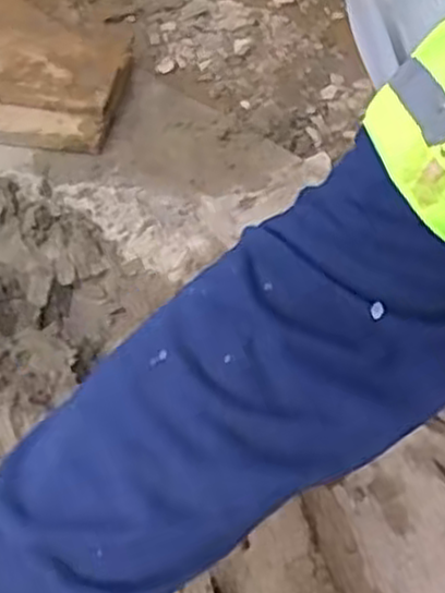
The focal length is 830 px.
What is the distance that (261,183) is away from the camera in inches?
34.00

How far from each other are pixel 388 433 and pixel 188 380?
0.083 metres

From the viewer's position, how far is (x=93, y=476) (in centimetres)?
31.2

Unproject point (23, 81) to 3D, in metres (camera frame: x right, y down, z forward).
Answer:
(-0.216, -0.235, 0.893)

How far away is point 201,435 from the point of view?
31.4cm

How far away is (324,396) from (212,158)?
0.595 m

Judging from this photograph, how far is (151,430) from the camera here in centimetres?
31.5

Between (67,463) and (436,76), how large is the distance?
19.4cm

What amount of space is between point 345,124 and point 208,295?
677 mm

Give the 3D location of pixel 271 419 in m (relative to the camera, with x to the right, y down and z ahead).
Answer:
(0.019, 0.045, 0.319)

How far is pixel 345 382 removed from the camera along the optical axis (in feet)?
1.058

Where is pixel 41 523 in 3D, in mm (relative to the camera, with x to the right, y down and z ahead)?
(-62, 78, 301)

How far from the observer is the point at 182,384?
31.6cm

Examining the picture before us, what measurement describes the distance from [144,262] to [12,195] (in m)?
0.140

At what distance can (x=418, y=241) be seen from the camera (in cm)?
28.9

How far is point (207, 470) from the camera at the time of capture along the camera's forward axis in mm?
313

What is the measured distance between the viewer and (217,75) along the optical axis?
98.7cm
